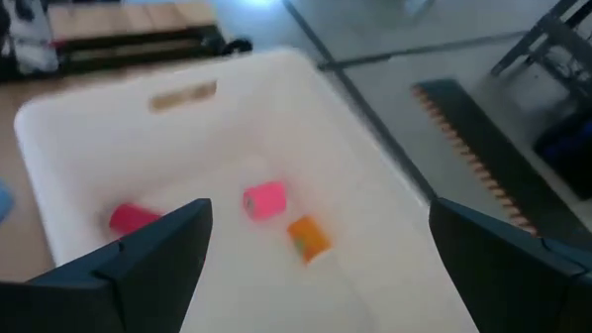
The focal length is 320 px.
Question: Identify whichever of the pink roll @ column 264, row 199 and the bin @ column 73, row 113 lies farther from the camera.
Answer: the pink roll

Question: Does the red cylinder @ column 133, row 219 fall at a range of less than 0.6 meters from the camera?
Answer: yes

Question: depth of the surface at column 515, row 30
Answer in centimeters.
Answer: 296.7 centimeters

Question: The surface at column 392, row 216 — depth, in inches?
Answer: 14.6 inches

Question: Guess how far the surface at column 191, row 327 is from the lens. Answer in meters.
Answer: 0.400 meters

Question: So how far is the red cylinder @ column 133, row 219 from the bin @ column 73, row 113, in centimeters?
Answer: 17.2 centimeters

